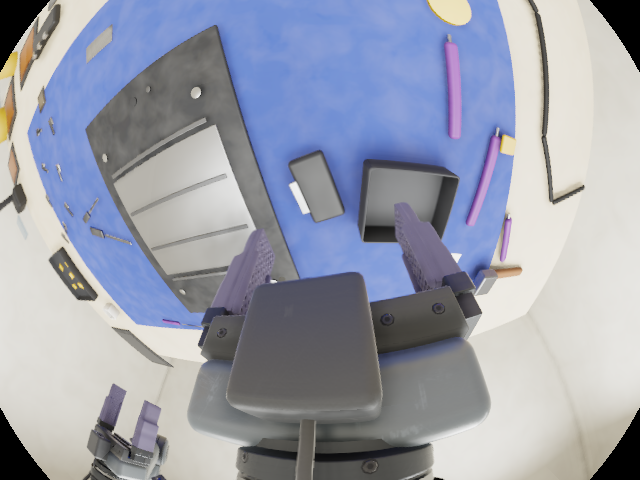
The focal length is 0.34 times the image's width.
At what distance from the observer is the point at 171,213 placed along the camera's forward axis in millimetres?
313

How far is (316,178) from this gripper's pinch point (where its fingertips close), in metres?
0.141

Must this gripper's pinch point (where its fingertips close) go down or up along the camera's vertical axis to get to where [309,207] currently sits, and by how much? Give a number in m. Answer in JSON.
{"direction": "up", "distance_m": 0.039}

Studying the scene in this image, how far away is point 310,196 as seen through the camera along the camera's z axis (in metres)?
0.292

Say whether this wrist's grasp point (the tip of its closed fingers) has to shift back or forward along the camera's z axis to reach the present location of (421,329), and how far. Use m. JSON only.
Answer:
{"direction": "back", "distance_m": 0.100}

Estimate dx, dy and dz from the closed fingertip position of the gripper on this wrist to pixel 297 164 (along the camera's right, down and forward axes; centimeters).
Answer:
(-3.7, -9.0, 10.8)

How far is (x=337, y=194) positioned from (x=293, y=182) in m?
0.062

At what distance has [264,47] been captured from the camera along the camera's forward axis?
0.189 meters

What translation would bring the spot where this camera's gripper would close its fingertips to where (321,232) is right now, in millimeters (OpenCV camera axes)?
(-5, -6, 189)

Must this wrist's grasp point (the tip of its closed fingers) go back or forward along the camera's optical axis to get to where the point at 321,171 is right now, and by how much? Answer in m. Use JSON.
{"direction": "forward", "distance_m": 0.113}

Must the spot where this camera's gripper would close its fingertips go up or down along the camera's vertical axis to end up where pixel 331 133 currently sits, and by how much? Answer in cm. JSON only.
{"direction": "up", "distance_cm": 13.2}

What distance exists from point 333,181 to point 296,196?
0.175 ft

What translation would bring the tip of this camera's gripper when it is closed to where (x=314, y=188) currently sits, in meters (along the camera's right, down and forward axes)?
(-0.015, -0.063, 0.127)

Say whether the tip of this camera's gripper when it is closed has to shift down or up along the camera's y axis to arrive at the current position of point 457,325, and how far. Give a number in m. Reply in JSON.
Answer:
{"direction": "down", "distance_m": 0.033}

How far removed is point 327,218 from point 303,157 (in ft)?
0.309

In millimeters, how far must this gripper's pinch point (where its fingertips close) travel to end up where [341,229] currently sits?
187

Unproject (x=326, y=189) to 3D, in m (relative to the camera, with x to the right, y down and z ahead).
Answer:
(0.009, -0.068, 0.286)

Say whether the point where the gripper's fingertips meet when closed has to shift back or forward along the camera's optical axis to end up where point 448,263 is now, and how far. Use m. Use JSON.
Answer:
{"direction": "back", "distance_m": 0.071}

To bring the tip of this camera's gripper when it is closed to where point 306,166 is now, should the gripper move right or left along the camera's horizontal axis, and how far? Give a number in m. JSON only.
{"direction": "left", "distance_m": 0.025}

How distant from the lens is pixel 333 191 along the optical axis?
0.943 feet
